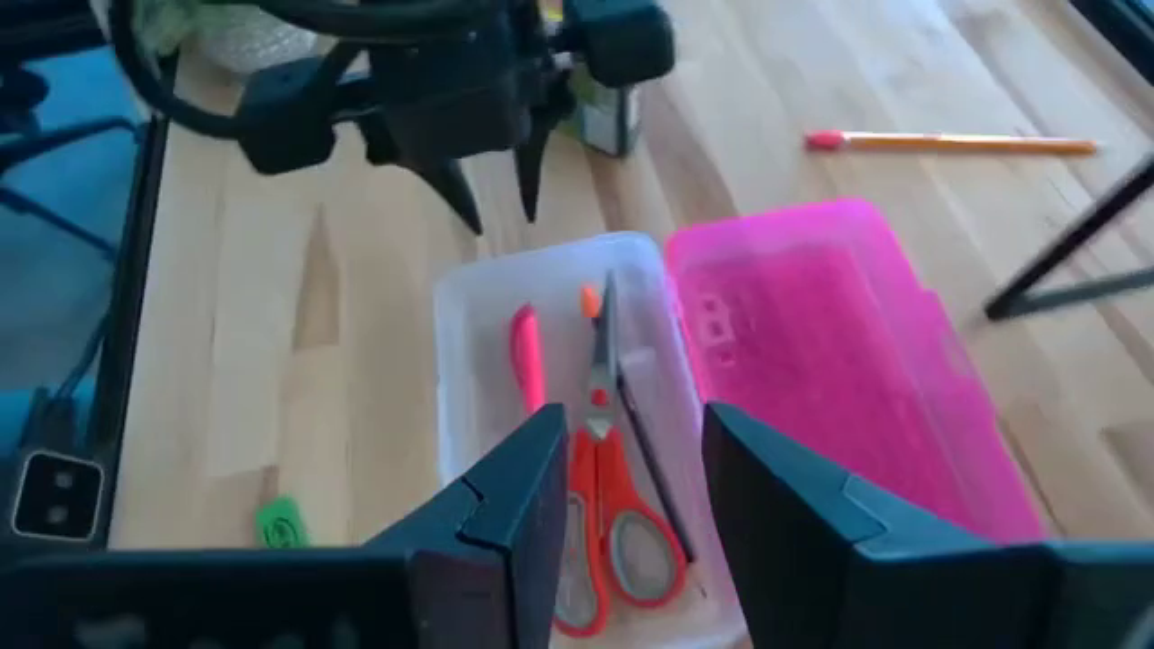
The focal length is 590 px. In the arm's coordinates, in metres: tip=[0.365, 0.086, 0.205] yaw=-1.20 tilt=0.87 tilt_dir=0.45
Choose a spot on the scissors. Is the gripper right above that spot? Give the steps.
Scissors: pixel (622, 548)
Going straight down, the gripper lands at: (648, 564)
Offset right in the picture ≈ -0.013 m
Offset up in the picture ≈ 0.008 m
Picture right, in the arm's axes = (cos(yaw), sin(yaw)) = (cos(-1.20), sin(-1.20)) = (0.362, -0.932)
Picture up, in the arm's axes = (-sin(yaw), cos(yaw)) = (0.932, 0.362)
Move = offset right × picture right + offset up × picture up = -0.013 × (0.362, -0.932) + 0.008 × (0.932, 0.362) = (0.003, 0.015) m
Target = tip + move = (0.365, 0.086) + (0.003, 0.015) = (0.368, 0.101) m
Length of the move = √(0.003² + 0.015²) = 0.015 m
Lined up (within 0.02 m)? 0.015 < 0.02, so yes
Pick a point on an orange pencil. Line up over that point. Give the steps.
Orange pencil: pixel (823, 141)
Going straight down, the gripper lands at: (648, 564)
Offset right in the picture ≈ 0.134 m
Offset up in the picture ≈ 0.273 m
Picture right, in the arm's axes = (cos(yaw), sin(yaw)) = (cos(-1.20), sin(-1.20)) = (0.362, -0.932)
Picture up, in the arm's axes = (-sin(yaw), cos(yaw)) = (0.932, 0.362)
Move = offset right × picture right + offset up × picture up = 0.134 × (0.362, -0.932) + 0.273 × (0.932, 0.362) = (0.303, -0.026) m
Target = tip + move = (0.365, 0.086) + (0.303, -0.026) = (0.668, 0.060) m
Length of the move = √(0.303² + (-0.026)²) = 0.304 m
Lined up to begin with (within 0.02 m)? 0.304 ≥ 0.02, so no
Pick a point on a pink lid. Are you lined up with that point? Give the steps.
Pink lid: pixel (823, 343)
Going straight down, the gripper lands at: (648, 564)
Offset right in the picture ≈ 0.107 m
Offset up in the picture ≈ 0.120 m
Picture right, in the arm's axes = (cos(yaw), sin(yaw)) = (cos(-1.20), sin(-1.20)) = (0.362, -0.932)
Picture up, in the arm's axes = (-sin(yaw), cos(yaw)) = (0.932, 0.362)
Move = offset right × picture right + offset up × picture up = 0.107 × (0.362, -0.932) + 0.120 × (0.932, 0.362) = (0.151, -0.056) m
Target = tip + move = (0.365, 0.086) + (0.151, -0.056) = (0.516, 0.030) m
Length of the move = √(0.151² + (-0.056)²) = 0.161 m
Lined up (within 0.02 m)? 0.161 ≥ 0.02, so no
